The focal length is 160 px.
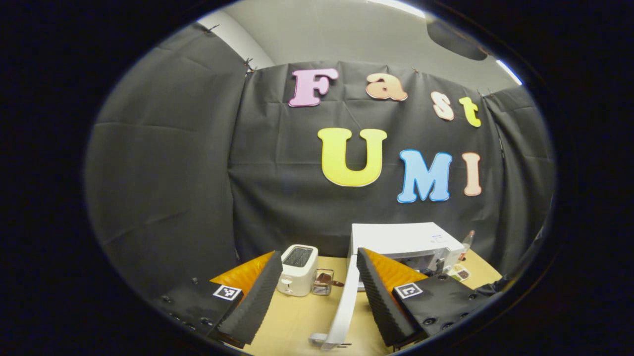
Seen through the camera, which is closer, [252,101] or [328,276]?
[328,276]

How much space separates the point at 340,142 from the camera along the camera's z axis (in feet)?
2.55

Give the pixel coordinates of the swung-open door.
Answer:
[344,306]

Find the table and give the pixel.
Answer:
(297, 316)

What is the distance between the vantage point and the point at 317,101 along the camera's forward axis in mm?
803

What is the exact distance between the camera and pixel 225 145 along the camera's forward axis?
0.74 metres

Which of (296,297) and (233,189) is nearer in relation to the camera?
(296,297)

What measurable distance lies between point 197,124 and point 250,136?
323mm

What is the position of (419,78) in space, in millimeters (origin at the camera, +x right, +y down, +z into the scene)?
(710, -806, 691)

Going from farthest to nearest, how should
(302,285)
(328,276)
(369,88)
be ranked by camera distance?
1. (369,88)
2. (328,276)
3. (302,285)

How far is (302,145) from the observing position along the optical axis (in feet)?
2.60

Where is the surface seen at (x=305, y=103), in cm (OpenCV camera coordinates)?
(-6.9, -51.4, 81.5)

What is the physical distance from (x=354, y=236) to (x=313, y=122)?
0.67 m

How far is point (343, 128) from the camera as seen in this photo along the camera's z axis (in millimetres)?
781

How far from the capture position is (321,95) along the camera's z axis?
804 millimetres

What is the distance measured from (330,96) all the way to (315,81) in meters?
0.17

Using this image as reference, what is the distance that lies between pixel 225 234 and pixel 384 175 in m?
0.92

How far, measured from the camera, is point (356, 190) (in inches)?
30.02

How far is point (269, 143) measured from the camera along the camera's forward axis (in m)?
0.80
